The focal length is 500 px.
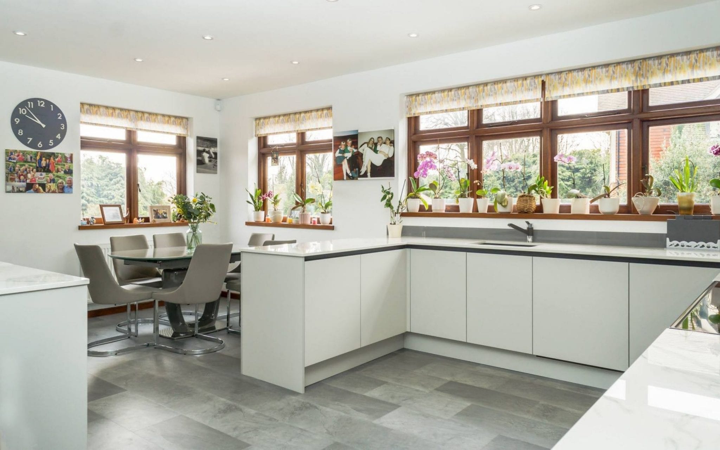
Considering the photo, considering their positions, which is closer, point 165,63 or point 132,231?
point 165,63

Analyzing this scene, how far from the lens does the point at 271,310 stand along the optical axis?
3.44 meters

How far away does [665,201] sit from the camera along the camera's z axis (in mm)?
3979

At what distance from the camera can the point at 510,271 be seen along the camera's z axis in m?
3.69

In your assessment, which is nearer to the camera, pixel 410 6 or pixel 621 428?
pixel 621 428

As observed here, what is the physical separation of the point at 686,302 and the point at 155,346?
13.1 feet

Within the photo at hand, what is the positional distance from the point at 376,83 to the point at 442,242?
6.99ft

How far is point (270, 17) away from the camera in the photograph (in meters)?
3.88

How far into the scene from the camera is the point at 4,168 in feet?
16.7

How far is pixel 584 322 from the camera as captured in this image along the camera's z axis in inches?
133

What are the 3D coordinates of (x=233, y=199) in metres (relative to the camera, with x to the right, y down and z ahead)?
(-1.74, -0.35, 6.91)

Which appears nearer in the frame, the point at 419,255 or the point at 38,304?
the point at 38,304

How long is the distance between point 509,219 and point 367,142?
5.83 ft

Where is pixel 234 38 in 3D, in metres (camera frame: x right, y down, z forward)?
(-1.10, -1.62, 4.37)

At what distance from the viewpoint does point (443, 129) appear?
5.13 m

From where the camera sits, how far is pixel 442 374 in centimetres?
369

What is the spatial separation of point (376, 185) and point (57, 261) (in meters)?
3.56

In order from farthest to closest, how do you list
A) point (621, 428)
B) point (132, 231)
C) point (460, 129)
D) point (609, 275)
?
point (132, 231), point (460, 129), point (609, 275), point (621, 428)

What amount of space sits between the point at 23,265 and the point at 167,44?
2.89m

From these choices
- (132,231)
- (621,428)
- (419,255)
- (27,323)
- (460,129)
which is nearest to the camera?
(621,428)

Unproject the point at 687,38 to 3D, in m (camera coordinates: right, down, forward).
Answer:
(2.41, -1.37, 3.69)

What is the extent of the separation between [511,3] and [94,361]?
4165mm

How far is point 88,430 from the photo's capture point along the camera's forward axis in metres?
2.70
